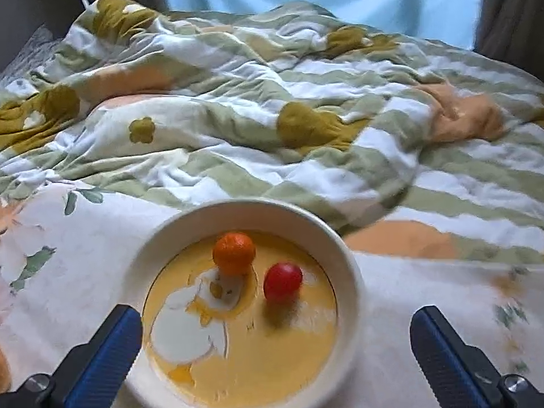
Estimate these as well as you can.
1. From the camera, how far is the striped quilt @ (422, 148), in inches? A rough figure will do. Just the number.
25
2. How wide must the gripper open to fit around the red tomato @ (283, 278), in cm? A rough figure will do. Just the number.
3
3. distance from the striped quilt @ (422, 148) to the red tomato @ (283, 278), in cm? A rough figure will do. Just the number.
51
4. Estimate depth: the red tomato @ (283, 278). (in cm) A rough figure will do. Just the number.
27
